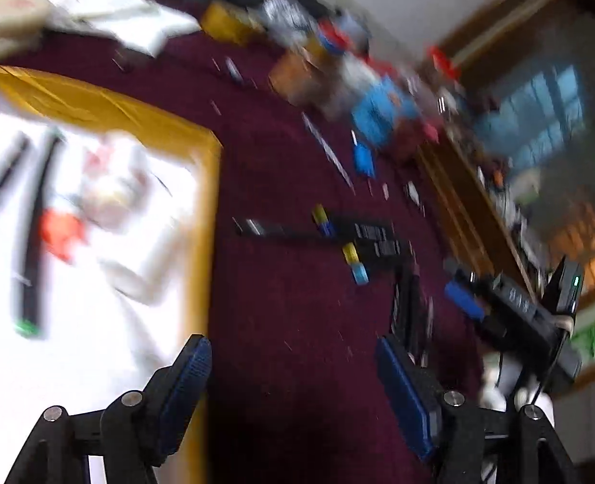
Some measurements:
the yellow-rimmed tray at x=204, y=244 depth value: 16 cm.
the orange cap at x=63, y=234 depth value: 13 cm.
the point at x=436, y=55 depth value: 39 cm.
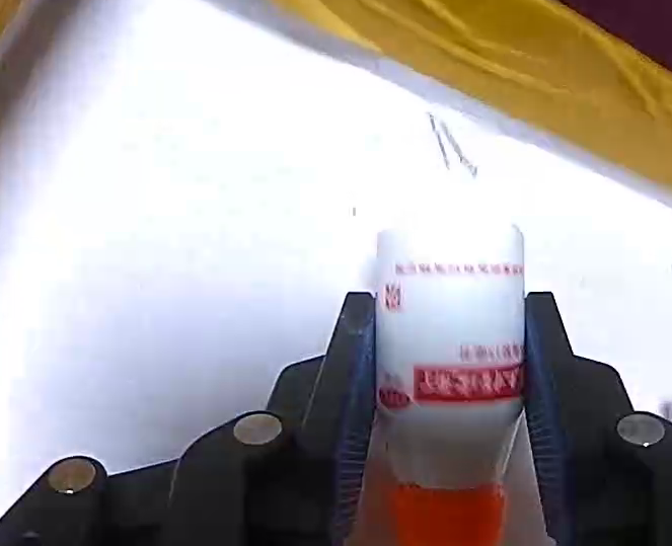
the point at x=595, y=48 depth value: 13 cm.
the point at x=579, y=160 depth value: 16 cm.
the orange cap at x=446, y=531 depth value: 11 cm.
